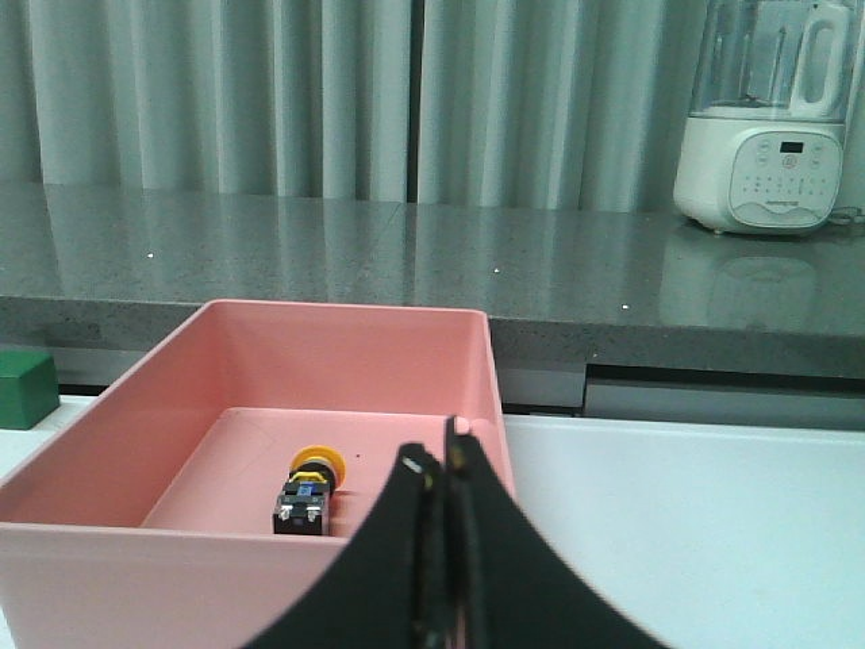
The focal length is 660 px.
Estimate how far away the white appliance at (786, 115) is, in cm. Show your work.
True span ≈ 21.0 cm
Opposite edges: (692, 98), (844, 126)
Apparent span = sqrt((844 - 692)^2 + (126 - 98)^2) = 155 px
Depth = focal length * true span / apparent span = 660 * 21.0 / 155 = 89.4 cm
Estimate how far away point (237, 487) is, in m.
0.48
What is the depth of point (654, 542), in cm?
44.7
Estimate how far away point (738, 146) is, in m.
0.89
